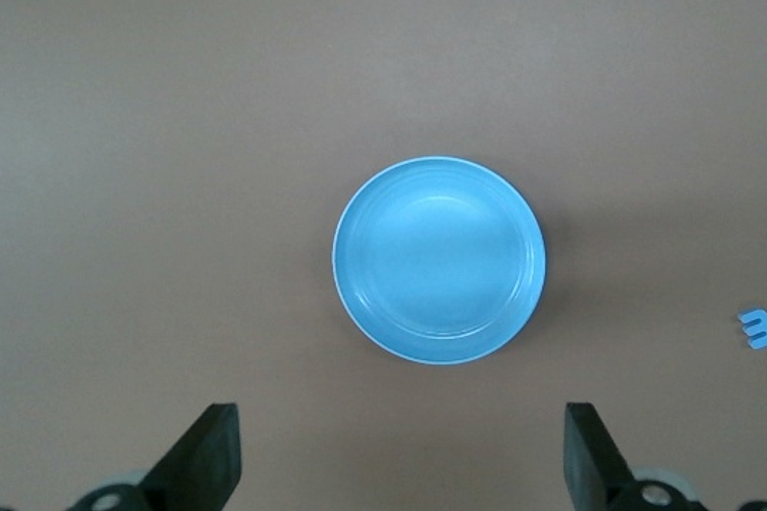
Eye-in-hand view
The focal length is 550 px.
Q1. Does the blue plate at (x=438, y=246) stretch wider than 11 centimeters? Write 1 for yes and 0 for no.
A1. 1

